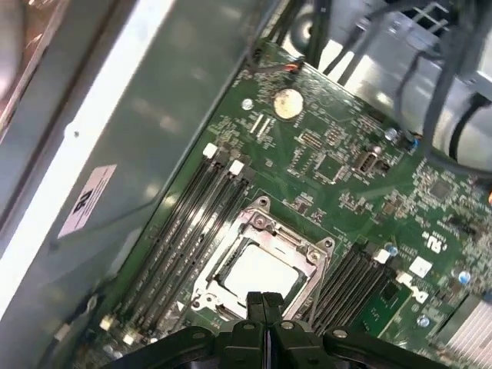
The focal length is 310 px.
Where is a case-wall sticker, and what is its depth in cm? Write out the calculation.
Position in the image: (87, 201)
Opposite edges: (68, 234), (107, 164)
Size in the image = sqrt((107 - 68)^2 + (234 - 164)^2) = 80 px
Physical size: about 3.0 cm
Distance from the camera = focal length * physical size / size in the image = 310 * 3.0 / 80 = 11.6 cm
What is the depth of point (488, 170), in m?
0.22
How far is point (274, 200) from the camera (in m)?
0.22
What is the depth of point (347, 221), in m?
0.22
